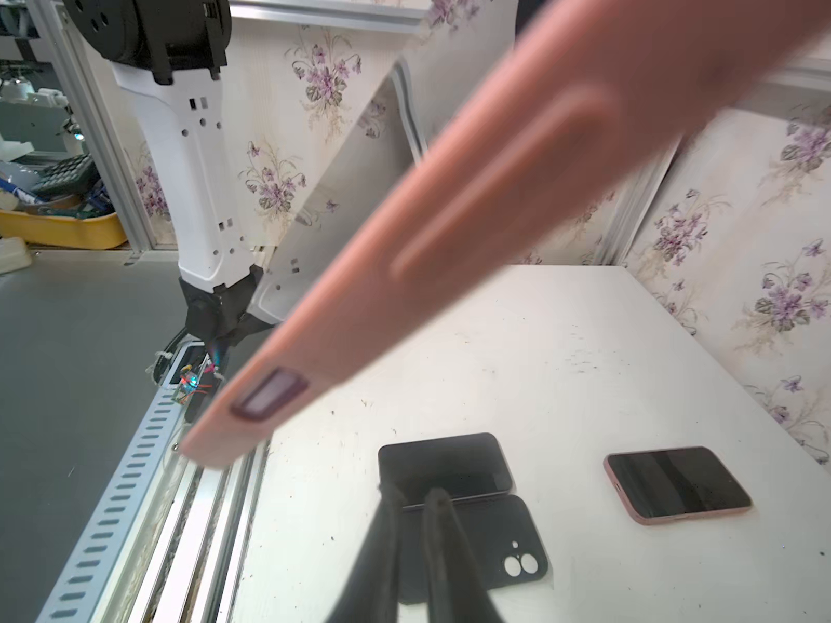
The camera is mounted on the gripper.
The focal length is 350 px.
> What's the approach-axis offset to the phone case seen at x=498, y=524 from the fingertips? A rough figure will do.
About 17 centimeters
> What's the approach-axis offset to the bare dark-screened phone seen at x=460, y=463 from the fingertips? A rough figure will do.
About 23 centimeters
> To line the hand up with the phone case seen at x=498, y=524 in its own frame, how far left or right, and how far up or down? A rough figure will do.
9 centimeters to the right / 26 centimeters down
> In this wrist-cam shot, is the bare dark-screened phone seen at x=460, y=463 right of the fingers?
Yes
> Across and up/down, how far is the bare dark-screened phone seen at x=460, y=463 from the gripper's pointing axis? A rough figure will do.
6 centimeters to the right / 25 centimeters down
